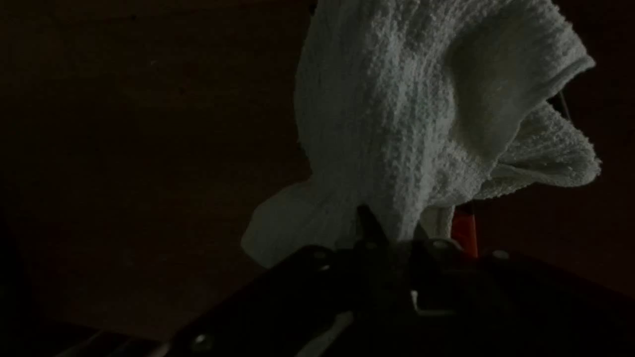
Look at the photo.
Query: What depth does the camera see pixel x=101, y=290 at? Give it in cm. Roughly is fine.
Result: Its depth is about 56 centimetres.
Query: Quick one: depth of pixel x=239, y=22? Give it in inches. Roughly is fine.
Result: It's roughly 14 inches from the lens.
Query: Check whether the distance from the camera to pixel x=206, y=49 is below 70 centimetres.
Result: Yes.
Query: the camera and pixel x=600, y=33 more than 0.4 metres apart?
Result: No.
